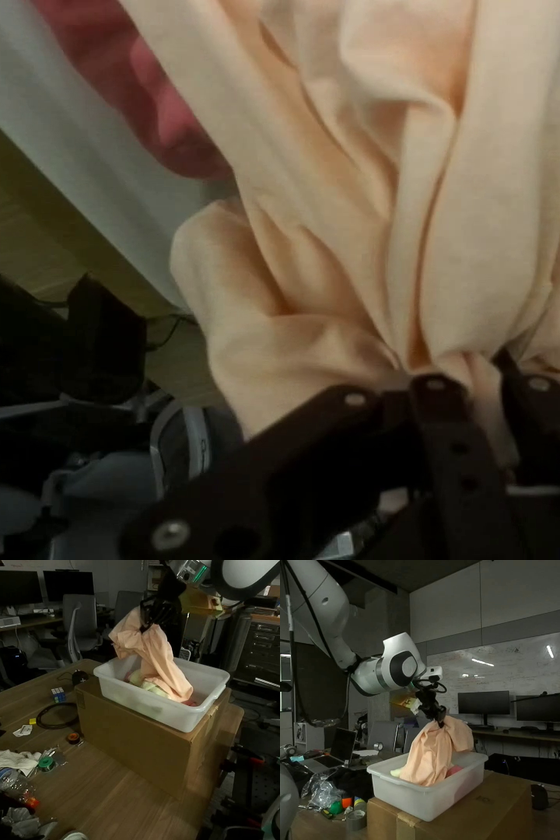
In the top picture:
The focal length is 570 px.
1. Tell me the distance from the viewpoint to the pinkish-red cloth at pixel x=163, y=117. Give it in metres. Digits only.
0.248
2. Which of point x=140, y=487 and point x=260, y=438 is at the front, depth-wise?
point x=260, y=438
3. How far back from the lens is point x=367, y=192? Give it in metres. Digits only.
0.135
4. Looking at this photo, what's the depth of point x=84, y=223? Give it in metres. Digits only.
0.409
